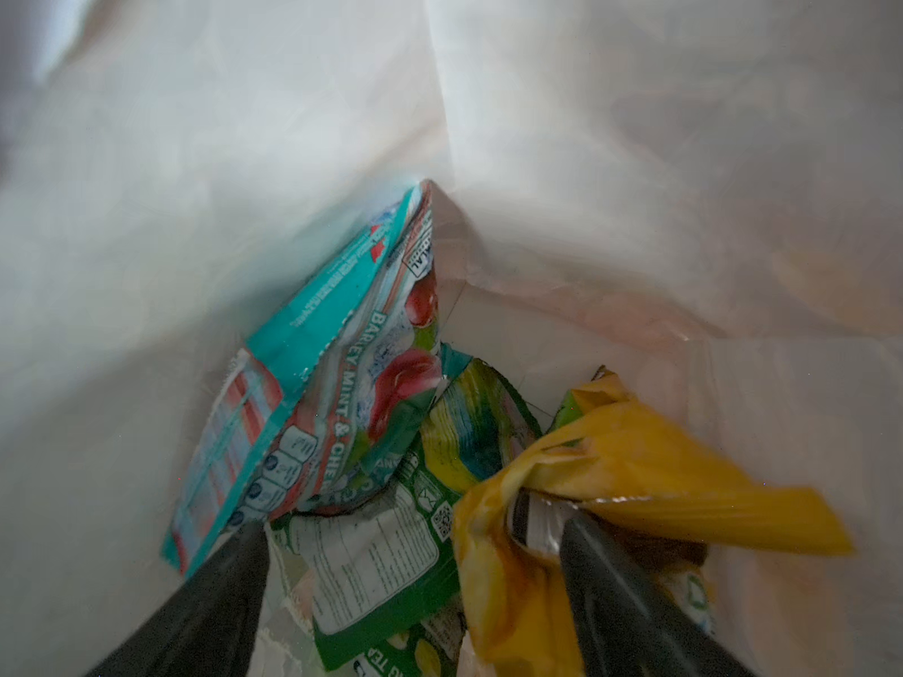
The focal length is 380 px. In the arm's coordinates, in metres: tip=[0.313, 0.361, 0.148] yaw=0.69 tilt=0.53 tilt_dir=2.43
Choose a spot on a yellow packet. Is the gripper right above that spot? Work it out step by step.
Yellow packet: pixel (622, 461)
Going straight down, the gripper lands at: (427, 447)
Error right in the image ~ 0.060 m
Error up in the image ~ 0.014 m, after correcting for the viewing angle (in raw pixels, the point is below the landing spot)
Image right, in the arm's axes = (cos(yaw), sin(yaw)) = (cos(0.69), sin(0.69)) = (0.771, 0.637)
Image up, in the arm's axes = (-sin(yaw), cos(yaw)) = (-0.637, 0.771)
Move = error right * image right + error up * image up = 0.060 * (0.771, 0.637) + 0.014 * (-0.637, 0.771) = (0.037, 0.049) m
Target = tip + move = (0.313, 0.361) + (0.037, 0.049) = (0.350, 0.410) m
Distance to move = sqrt(0.037**2 + 0.049**2) = 0.061 m
Lined up (within 0.02 m)? 0.061 >= 0.02, so no
